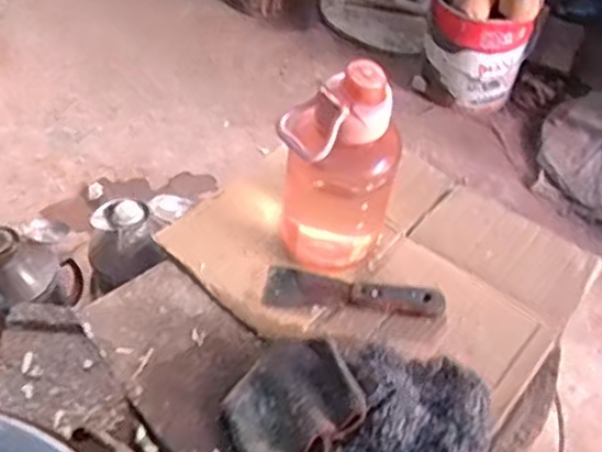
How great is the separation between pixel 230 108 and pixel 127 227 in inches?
32.85

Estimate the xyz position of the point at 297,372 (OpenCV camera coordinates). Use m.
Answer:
(-0.002, 0.129, 0.684)

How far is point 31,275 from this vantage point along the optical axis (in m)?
1.285

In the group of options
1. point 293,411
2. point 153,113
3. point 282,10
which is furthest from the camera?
point 282,10

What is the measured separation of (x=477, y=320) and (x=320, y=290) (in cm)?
16.5

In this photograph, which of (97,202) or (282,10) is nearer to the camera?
(97,202)

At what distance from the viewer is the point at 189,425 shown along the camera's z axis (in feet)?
2.277

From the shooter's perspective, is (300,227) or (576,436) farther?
(576,436)

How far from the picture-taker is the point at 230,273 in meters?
0.789

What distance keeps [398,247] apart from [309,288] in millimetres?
118

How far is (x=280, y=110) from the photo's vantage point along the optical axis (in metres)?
2.064

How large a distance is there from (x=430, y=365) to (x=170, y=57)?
65.35 inches

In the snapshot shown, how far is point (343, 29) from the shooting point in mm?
2262

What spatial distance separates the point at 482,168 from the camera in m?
1.985

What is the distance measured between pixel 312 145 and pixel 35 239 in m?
0.764

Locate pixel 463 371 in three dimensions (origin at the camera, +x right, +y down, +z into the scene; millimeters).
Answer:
(150, 132, 688)

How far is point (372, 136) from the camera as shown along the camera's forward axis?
0.659m

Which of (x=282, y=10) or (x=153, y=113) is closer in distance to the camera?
(x=153, y=113)

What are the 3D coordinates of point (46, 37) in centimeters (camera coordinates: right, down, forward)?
(-75.3, -56.4, 223.4)

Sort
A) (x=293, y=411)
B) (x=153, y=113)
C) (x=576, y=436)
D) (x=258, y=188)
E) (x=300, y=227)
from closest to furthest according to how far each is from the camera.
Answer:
(x=293, y=411)
(x=300, y=227)
(x=258, y=188)
(x=576, y=436)
(x=153, y=113)

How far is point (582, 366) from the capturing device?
1.602 meters

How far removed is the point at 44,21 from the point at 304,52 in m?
0.798

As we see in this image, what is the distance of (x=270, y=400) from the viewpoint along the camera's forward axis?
2.258 ft
